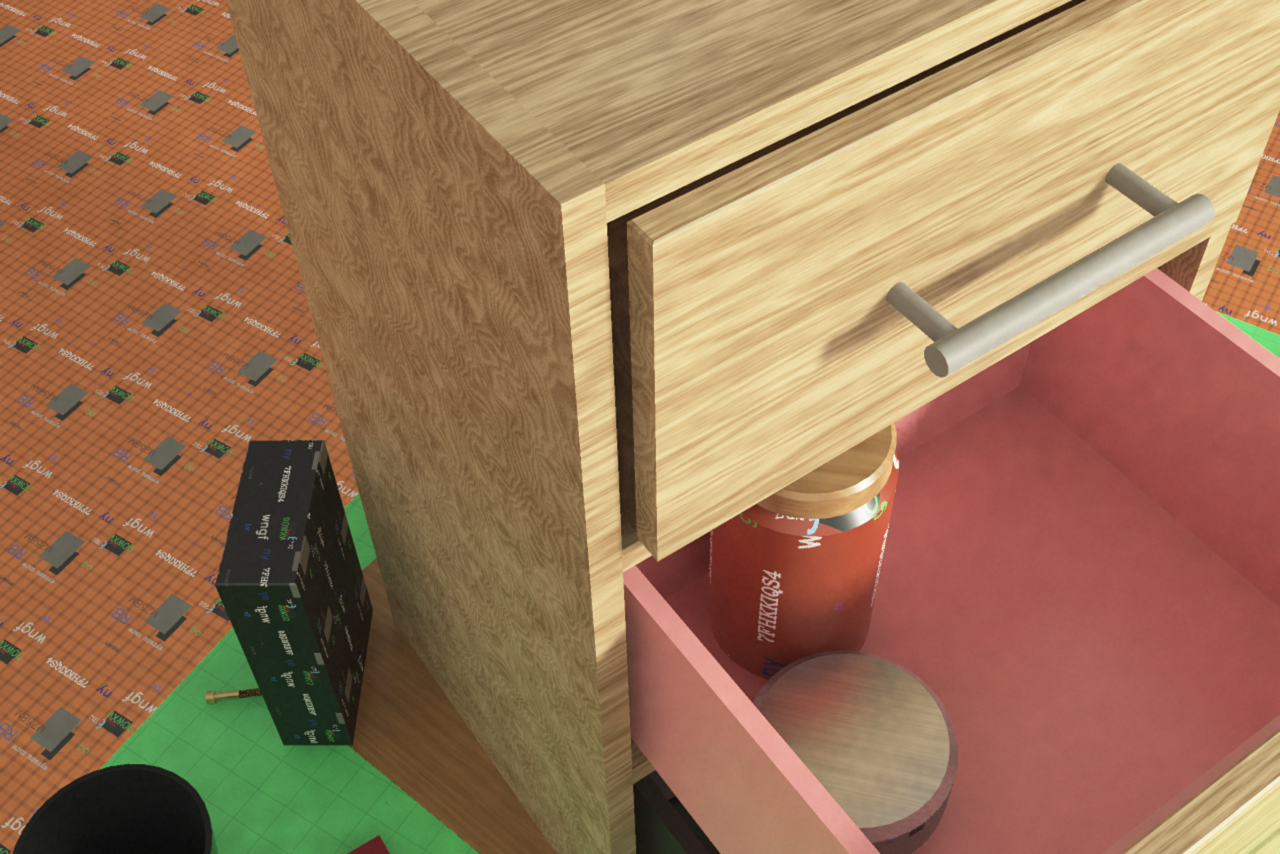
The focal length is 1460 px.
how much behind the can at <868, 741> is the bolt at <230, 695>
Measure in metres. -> Behind the can at <868, 741>, at a greater camera distance, sits the bolt at <230, 695>, by 0.256 m.
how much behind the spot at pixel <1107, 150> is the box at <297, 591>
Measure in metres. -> Behind the spot at pixel <1107, 150>, at a greater camera distance, sits the box at <297, 591>, by 0.210 m.
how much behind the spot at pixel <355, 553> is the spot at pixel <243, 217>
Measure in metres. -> Behind the spot at pixel <355, 553>, at a greater camera distance, sits the spot at pixel <243, 217>, by 1.377 m.
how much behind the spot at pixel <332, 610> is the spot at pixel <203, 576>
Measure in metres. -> Behind the spot at pixel <332, 610>, at a greater camera distance, sits the spot at pixel <203, 576>, by 1.013 m.
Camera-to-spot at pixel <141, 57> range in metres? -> The range from the camera to the spot at pixel <141, 57> is 2.468 m.
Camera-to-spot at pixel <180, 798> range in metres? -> From the viewpoint of this photo, the spot at pixel <180, 798> is 0.702 m away.
